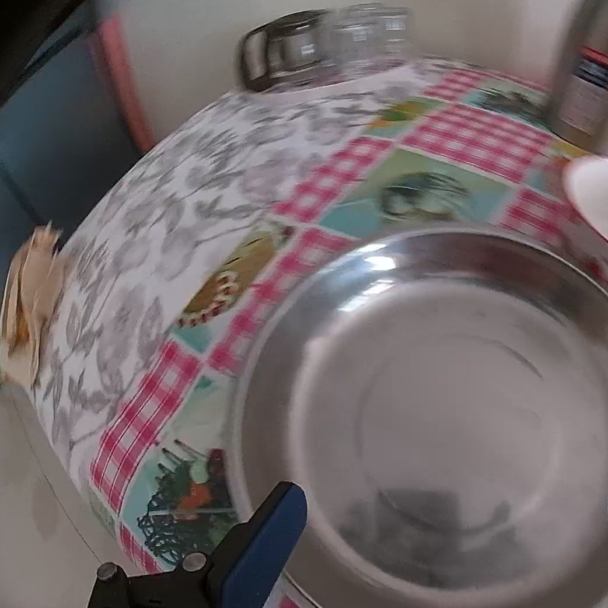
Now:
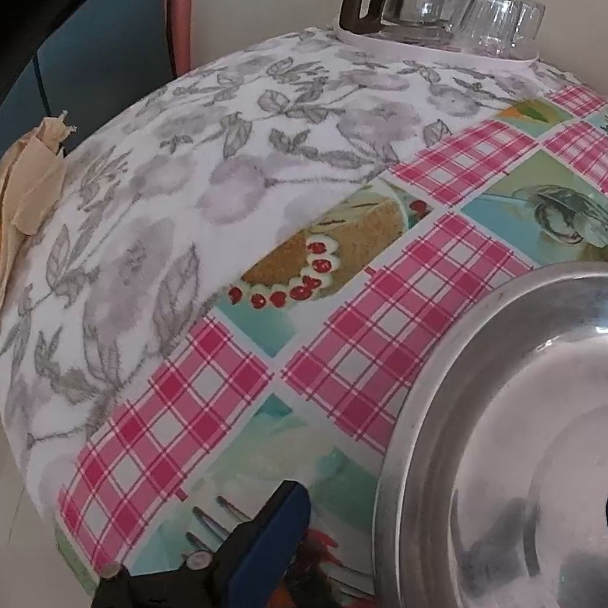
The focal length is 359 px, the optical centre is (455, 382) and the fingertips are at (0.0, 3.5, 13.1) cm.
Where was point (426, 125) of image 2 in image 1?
[302, 162]
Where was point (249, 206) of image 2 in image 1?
[185, 263]
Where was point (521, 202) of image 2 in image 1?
[369, 200]
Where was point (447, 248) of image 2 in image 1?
[304, 254]
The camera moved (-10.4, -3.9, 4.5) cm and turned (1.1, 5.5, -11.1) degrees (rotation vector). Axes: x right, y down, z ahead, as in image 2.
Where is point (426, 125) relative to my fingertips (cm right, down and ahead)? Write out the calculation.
Match in image 1: (302, 162)
Lens distortion: too large to triangulate
Estimated depth ≈ 20.8 cm
Right of the camera ≈ -2.1 cm
Down from the camera ≈ -18.4 cm
From the fingertips = (right, down, depth) - fingertips = (-2.1, -18.4, 20.8) - (0.0, 3.5, 13.1) = (-2.1, -21.9, 7.7) cm
Is that point where the fingertips would close? no
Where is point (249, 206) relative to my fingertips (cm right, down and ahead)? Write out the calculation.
Match in image 1: (185, 263)
Lens distortion: too large to triangulate
Estimated depth ≈ 15.2 cm
Right of the camera ≈ -11.1 cm
Down from the camera ≈ -9.5 cm
From the fingertips = (right, down, depth) - fingertips = (-11.1, -9.5, 15.2) - (0.0, 3.5, 13.1) = (-11.1, -13.0, 2.1) cm
Is that point where the fingertips would close? no
